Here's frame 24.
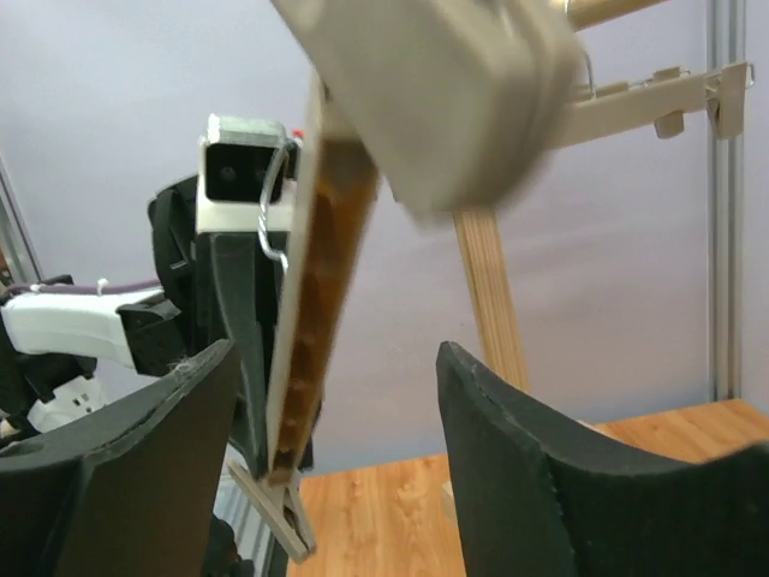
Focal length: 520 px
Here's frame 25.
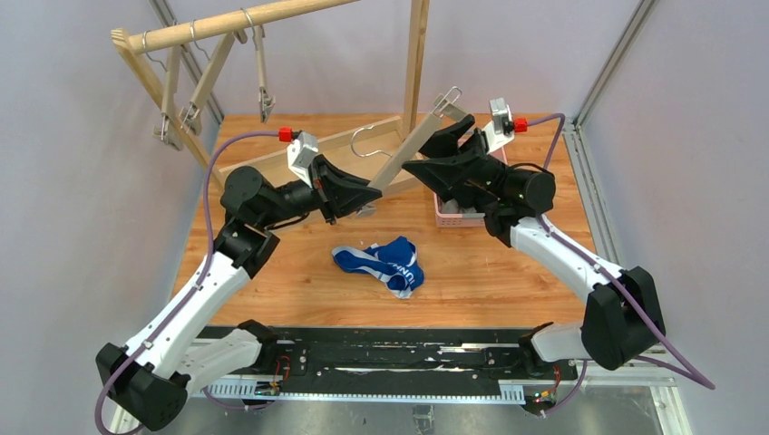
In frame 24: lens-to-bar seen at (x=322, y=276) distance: 14.4 centimetres.
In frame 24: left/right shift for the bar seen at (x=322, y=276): Left: 0.4 centimetres.
